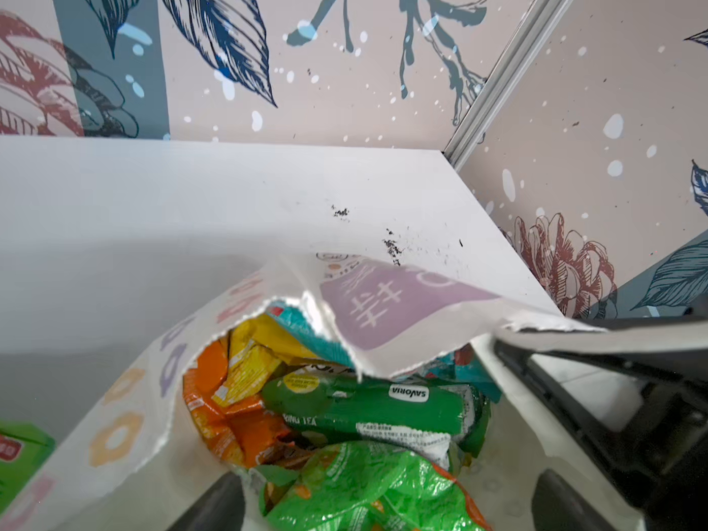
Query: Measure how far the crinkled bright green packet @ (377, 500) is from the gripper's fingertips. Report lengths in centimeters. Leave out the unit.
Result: 11.1
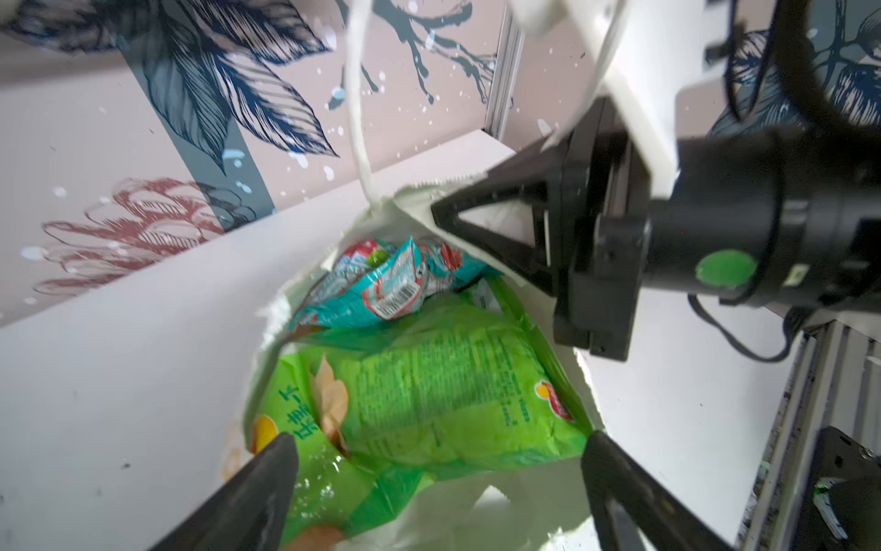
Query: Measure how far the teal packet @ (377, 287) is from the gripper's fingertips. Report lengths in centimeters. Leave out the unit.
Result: 13.7
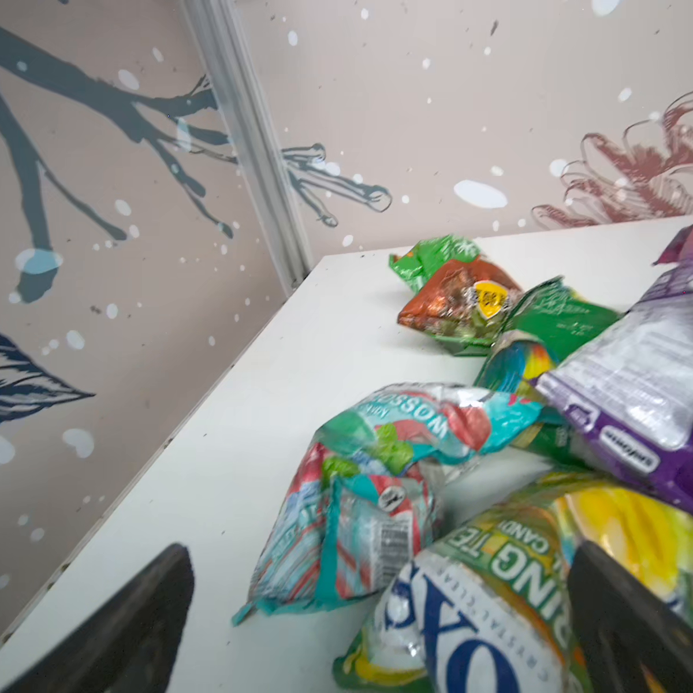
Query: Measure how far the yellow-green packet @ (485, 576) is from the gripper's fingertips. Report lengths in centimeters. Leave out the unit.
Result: 3.8
